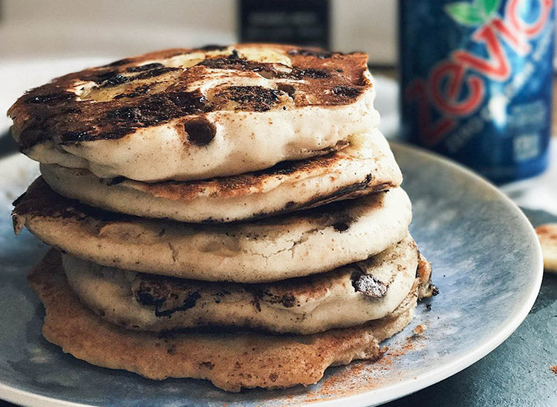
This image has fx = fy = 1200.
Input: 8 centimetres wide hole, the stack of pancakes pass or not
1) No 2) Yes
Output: 1
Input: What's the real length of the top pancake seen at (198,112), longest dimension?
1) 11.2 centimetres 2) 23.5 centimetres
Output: 1
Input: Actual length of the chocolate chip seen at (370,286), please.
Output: 1.1 centimetres
